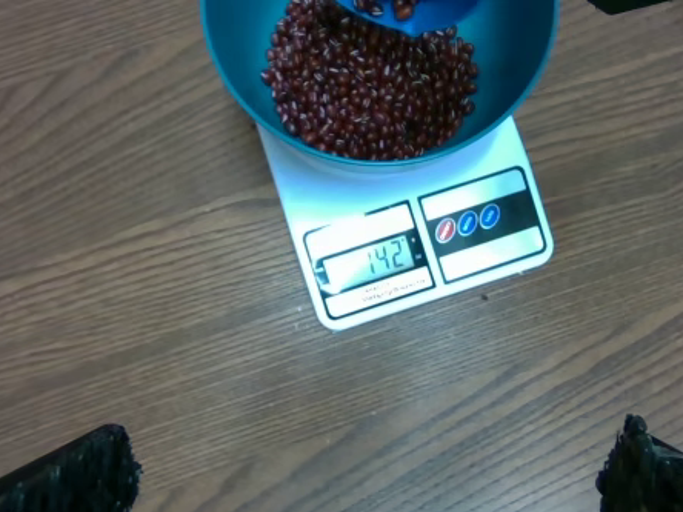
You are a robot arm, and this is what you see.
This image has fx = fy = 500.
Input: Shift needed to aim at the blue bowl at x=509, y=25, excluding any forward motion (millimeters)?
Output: 72 mm right; 77 mm up
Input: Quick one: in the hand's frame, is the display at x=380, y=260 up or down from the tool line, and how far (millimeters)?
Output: 51 mm down
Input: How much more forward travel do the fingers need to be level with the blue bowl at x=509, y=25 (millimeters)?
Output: 236 mm
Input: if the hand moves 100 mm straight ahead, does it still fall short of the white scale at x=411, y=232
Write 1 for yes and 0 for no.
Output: 1
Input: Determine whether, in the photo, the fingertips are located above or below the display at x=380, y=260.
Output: below
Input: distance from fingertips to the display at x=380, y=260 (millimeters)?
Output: 212 mm
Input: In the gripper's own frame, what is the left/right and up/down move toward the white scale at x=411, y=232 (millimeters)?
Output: 19 mm right; 36 mm down
